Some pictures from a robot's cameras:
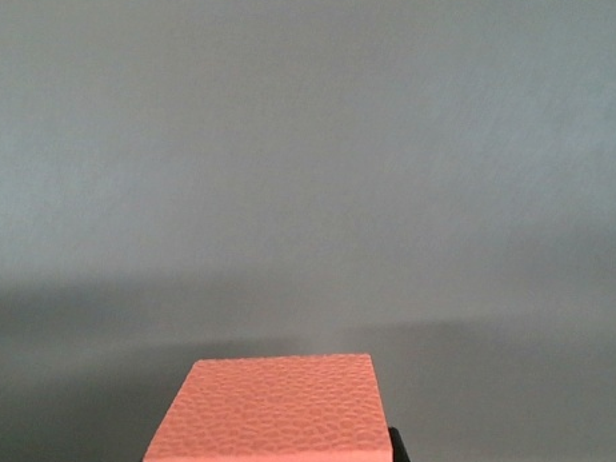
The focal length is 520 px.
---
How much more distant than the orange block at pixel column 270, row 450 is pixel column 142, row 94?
About 155 mm.
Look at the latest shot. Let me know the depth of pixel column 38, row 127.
It's about 279 mm away.
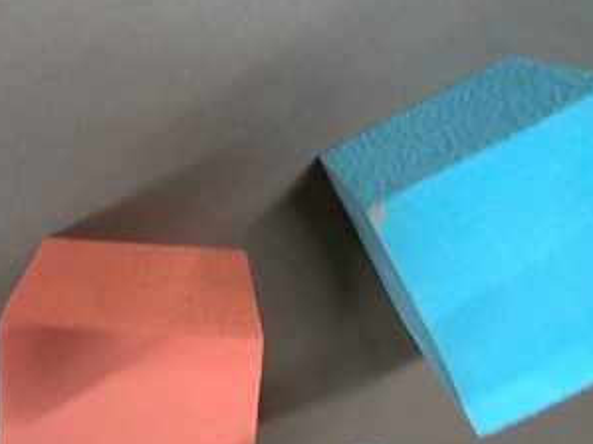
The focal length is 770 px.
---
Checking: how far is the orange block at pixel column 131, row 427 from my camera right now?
Around 171 mm.
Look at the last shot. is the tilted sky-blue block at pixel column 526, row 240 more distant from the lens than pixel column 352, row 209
no
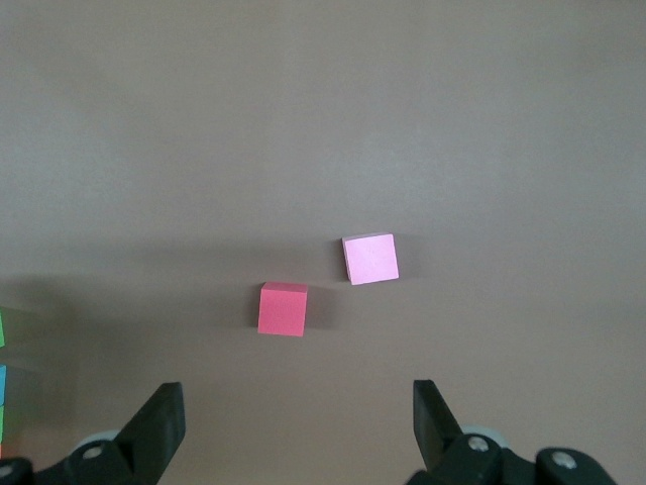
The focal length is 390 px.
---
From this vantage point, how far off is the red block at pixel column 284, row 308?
512 mm from the camera.
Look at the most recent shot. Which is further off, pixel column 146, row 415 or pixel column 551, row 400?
I'd go with pixel column 551, row 400.
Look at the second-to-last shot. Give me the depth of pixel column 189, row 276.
201 mm or so.
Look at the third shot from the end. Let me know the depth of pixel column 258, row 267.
That's 277 mm.
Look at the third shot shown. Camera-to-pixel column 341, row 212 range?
That's 560 mm.
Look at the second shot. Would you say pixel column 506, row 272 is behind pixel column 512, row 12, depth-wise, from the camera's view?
no
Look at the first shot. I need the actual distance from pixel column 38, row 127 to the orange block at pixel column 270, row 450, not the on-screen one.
Roughly 234 mm in a straight line.
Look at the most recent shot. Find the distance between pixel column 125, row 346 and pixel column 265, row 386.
~217 mm
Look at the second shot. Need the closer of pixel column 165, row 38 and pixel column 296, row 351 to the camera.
Pixel column 165, row 38 is nearer the lens.
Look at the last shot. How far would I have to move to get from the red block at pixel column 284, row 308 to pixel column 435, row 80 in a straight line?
Close to 376 mm.
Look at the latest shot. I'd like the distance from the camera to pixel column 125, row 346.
Estimated at 577 mm.
